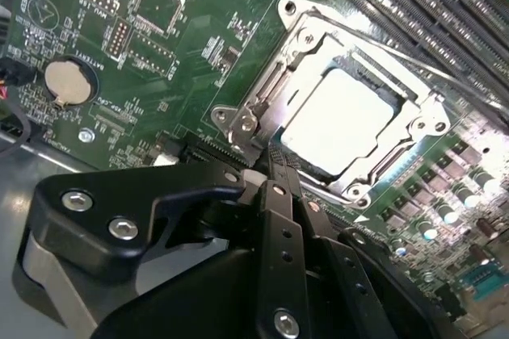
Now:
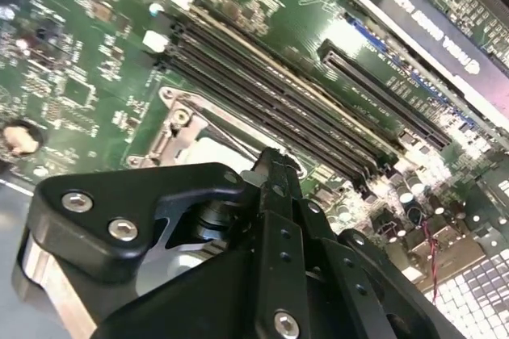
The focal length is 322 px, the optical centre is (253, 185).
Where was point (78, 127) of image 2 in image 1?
[151, 64]
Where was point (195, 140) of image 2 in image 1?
[321, 74]
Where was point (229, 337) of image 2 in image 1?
on the gripper
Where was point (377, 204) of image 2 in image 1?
out of view
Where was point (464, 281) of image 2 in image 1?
out of view
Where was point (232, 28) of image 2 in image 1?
out of view
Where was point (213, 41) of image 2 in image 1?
out of view
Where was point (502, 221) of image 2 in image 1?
out of view
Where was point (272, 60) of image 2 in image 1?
out of view
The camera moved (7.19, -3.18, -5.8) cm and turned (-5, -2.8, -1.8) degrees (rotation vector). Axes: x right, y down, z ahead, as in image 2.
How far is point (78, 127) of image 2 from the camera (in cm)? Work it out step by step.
Match in image 1: (151, 64)
Lens distortion: small
Without the rotation = (151, 64) rotated by (5, 2.8, 1.8) degrees = (169, 30)
Shift in y = 30 - 127 = -97 px
Pixels from centre = 30 - 185 = -155 px
Depth = (focal length · move down - pixels from centre · move ahead) / shift = (322 · (-3.18) - (-155) · (-5.8)) / (-97) = (-1023.96 - 899) / (-97) = -1922.96 / (-97) = 19.8 cm
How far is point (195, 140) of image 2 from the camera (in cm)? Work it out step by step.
Match in image 1: (321, 74)
Lens distortion: small
Without the rotation = (321, 74) rotated by (5, 2.8, 1.8) degrees = (344, 42)
Shift in x = 344 - 195 = 149 px
Pixels from centre = 344 - 253 = 91 px
Depth = (focal length · move right - pixels from centre · move ahead) / shift = (322 · 7.19 - 91 · (-5.8)) / 149 = (2315.18 - (-527.8)) / 149 = 2842.98 / 149 = 19.1 cm
